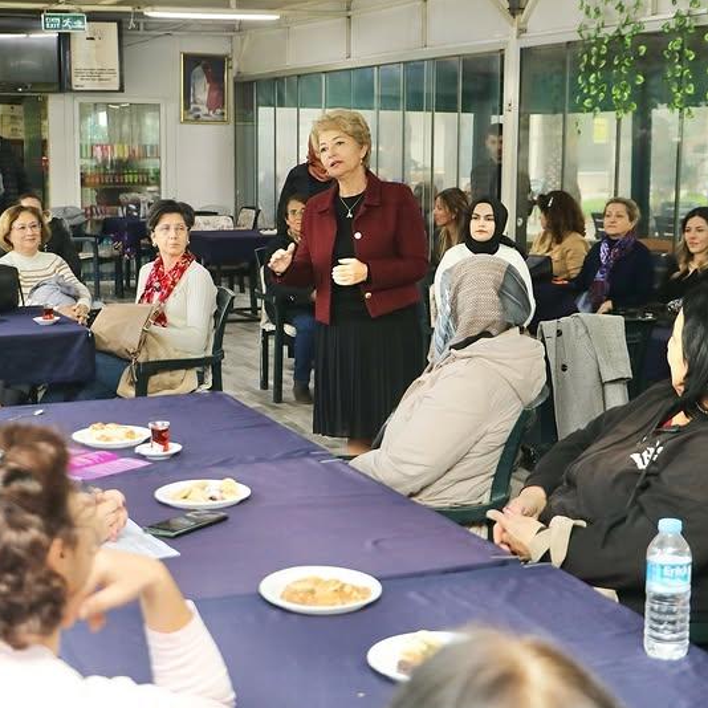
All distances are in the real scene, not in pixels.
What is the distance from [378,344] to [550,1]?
653 centimetres

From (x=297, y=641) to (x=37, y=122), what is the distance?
16.4m

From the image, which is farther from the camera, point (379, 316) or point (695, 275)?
point (695, 275)

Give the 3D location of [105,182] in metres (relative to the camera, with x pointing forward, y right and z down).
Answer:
(17.62, -3.44, -2.38)

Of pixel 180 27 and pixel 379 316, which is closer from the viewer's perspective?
pixel 379 316

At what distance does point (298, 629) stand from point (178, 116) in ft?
53.7

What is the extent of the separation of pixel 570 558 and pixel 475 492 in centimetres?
93

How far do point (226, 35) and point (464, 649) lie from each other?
1808 cm

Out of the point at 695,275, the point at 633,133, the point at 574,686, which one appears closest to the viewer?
the point at 574,686

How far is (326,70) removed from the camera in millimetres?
15471

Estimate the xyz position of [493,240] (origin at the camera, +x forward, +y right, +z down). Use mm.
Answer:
(7274, 798, -647)

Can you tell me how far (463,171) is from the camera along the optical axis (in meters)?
12.7

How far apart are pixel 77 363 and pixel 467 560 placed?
3939 millimetres

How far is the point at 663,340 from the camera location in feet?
20.8

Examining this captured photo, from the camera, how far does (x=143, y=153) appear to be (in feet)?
58.4

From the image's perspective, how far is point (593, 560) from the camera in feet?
8.97

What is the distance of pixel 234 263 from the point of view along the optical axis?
1367cm

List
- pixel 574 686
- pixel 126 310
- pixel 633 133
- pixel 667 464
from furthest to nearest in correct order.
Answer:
pixel 633 133 > pixel 126 310 > pixel 667 464 > pixel 574 686

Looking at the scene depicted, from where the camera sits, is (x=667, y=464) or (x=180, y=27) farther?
(x=180, y=27)

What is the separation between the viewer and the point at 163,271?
6.41m

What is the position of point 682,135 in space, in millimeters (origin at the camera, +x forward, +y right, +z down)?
(9575, 2464, -1638)

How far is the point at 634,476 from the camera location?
9.44ft

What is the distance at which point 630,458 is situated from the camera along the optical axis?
293cm
